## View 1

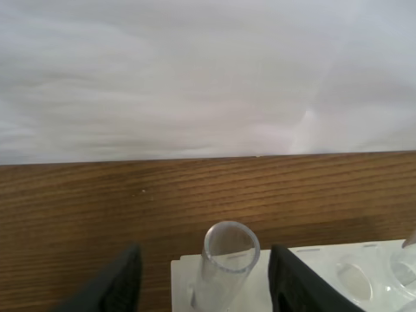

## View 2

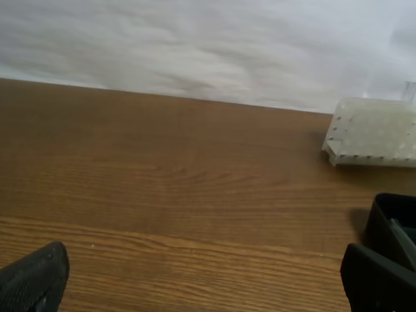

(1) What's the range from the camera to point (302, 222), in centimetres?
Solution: About 33.7 centimetres.
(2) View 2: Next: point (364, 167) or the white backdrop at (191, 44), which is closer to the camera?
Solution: Point (364, 167).
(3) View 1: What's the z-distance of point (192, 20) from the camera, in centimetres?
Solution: About 19.0 centimetres.
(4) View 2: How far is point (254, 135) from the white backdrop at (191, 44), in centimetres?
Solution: About 22.4 centimetres.
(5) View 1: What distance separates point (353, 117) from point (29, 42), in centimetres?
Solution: About 28.1 centimetres.
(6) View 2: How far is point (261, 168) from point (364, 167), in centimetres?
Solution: About 17.3 centimetres.
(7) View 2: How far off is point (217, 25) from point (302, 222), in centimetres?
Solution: About 39.3 centimetres.
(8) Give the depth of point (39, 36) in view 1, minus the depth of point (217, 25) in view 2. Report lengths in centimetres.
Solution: -34.9 centimetres.
